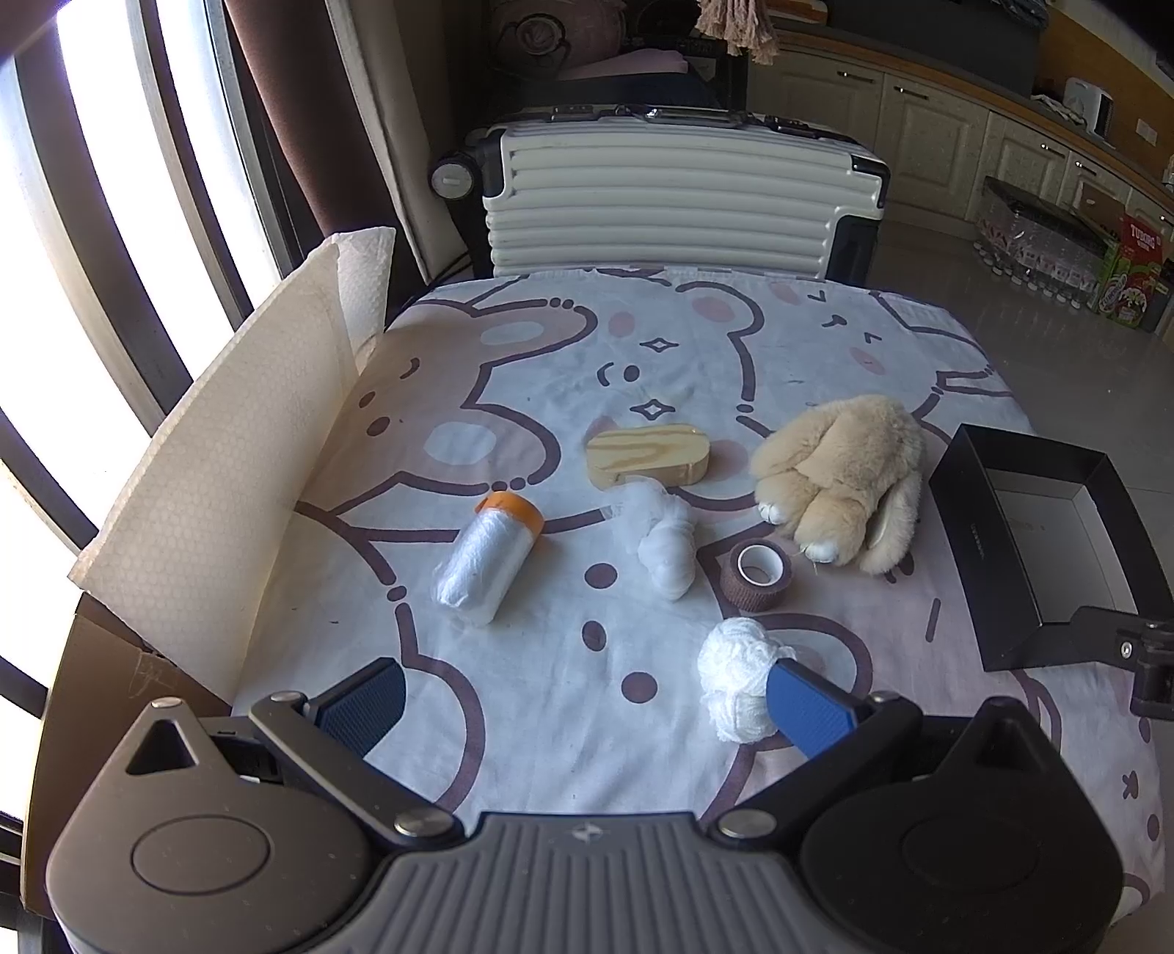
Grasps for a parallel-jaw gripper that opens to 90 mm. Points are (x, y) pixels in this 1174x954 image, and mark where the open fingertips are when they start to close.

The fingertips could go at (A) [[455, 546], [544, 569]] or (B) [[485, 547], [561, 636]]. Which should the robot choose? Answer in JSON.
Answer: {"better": "A", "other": "finger_hits_object"}

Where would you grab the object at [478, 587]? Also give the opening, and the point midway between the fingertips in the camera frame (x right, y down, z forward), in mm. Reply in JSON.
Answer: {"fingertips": [[464, 520], [528, 603]], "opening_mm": 87, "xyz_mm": [-62, 15, 370]}

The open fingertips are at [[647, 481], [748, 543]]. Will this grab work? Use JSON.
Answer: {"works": false, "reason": "slips"}

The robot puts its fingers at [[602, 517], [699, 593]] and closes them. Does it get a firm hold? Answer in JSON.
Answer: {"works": true}

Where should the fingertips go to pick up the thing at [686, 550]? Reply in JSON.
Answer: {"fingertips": [[598, 544], [707, 547]]}

